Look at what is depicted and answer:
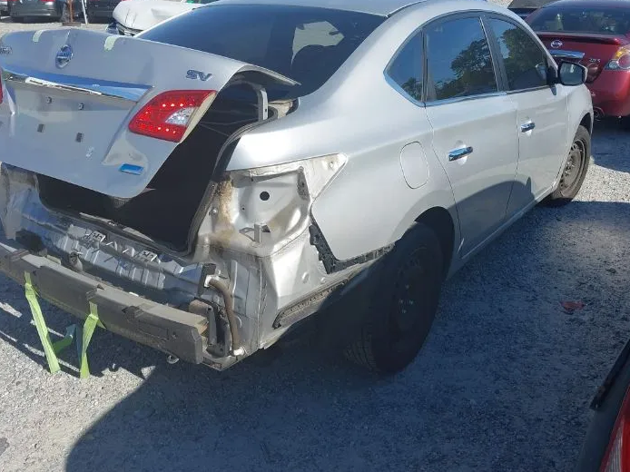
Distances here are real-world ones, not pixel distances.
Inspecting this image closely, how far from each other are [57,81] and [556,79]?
133 inches

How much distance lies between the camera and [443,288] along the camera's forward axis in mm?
4373

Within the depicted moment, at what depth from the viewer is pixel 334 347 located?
295 cm

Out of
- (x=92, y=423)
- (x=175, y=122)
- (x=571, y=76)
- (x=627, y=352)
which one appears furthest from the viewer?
(x=571, y=76)

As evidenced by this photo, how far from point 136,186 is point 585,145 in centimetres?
446

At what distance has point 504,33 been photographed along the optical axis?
4212 millimetres

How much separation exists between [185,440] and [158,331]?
654 mm

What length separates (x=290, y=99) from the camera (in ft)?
9.25

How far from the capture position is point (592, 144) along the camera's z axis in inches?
322

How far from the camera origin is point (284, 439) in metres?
2.96

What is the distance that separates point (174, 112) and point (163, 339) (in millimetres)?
866

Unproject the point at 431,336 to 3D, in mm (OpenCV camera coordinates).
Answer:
(661, 569, 3807)

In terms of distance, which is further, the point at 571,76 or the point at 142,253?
the point at 571,76

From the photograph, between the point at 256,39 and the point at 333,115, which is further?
the point at 256,39

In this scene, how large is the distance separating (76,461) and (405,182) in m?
1.85

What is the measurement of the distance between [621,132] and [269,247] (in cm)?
762

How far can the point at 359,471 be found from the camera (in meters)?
2.79

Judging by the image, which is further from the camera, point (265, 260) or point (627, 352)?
point (265, 260)

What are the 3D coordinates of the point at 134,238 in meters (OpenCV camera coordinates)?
(-0.78, 0.01, 2.86)

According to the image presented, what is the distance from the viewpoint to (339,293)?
281 cm

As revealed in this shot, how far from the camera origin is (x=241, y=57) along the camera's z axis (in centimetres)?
336

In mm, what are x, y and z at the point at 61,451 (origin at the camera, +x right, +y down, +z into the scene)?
(-1089, 925, 2843)

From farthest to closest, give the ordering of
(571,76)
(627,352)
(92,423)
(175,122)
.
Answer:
(571,76)
(92,423)
(175,122)
(627,352)
